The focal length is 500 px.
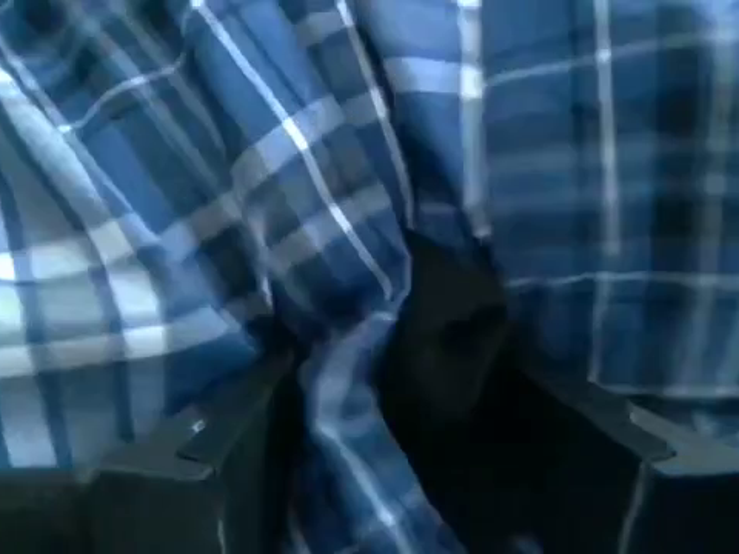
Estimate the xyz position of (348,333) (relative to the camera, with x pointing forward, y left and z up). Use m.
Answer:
(0.097, 0.004, -0.011)

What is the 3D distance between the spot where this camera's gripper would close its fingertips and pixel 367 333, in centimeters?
1.8

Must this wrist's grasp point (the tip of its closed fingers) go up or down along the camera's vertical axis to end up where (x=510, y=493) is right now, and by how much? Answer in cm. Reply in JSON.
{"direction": "down", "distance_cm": 2.1}

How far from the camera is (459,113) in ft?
0.310

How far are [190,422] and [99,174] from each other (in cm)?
5.7

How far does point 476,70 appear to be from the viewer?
0.096m

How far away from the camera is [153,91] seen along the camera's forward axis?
0.099 m

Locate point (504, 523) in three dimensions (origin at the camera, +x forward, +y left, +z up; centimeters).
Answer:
(9.2, -2.5, -4.5)

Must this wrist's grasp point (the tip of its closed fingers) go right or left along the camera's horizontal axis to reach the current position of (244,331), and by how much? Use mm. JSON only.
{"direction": "left", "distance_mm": 32}

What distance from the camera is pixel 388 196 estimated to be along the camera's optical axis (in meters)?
0.100

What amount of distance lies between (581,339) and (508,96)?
1.89 inches

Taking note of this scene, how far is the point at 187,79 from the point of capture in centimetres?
9.8

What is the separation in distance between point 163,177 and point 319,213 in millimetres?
34

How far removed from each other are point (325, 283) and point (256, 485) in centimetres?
3.8

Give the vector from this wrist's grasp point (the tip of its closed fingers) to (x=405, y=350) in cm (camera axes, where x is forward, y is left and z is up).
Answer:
(-1.4, 0.1, 0.5)

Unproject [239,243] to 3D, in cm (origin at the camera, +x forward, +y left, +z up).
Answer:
(9.9, 2.6, 0.7)

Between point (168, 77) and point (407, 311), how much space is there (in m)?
0.067

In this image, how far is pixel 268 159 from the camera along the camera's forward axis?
0.093 m

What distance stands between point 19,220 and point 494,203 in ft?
0.306

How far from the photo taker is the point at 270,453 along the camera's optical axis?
81 mm

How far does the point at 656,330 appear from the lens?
0.092m

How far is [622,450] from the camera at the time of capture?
0.064 m
